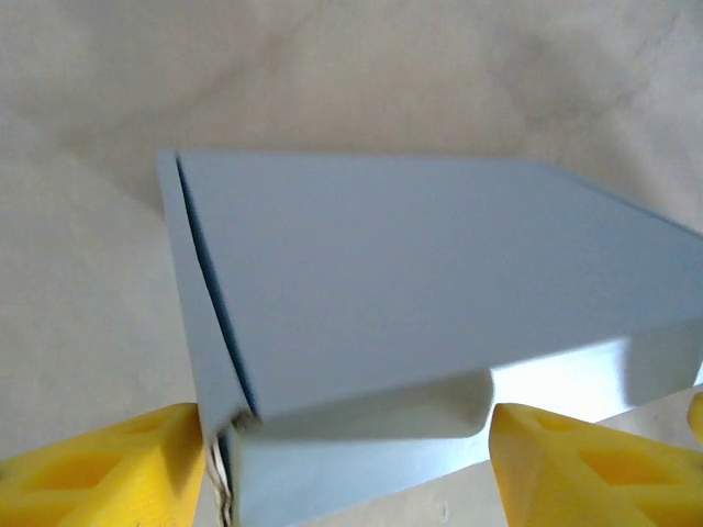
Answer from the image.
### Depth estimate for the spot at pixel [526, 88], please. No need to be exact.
roughly 283 mm

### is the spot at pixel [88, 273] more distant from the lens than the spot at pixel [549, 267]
yes

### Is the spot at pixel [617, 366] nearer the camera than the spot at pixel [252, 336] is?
no

